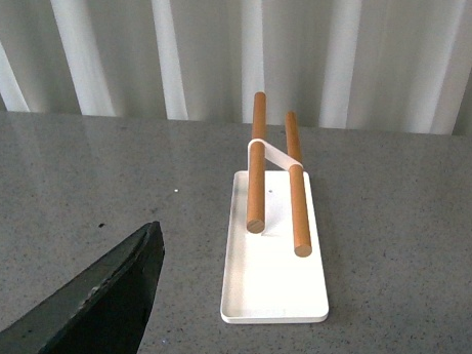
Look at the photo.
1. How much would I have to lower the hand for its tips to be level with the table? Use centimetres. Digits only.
27.7
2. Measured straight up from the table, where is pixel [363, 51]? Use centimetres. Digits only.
14.7
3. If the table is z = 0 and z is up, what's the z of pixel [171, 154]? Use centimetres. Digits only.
0.0
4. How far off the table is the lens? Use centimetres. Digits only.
34.9
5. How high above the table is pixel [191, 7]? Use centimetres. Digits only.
20.1
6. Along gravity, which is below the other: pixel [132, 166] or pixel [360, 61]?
pixel [132, 166]
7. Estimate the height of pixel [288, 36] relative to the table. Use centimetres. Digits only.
16.4
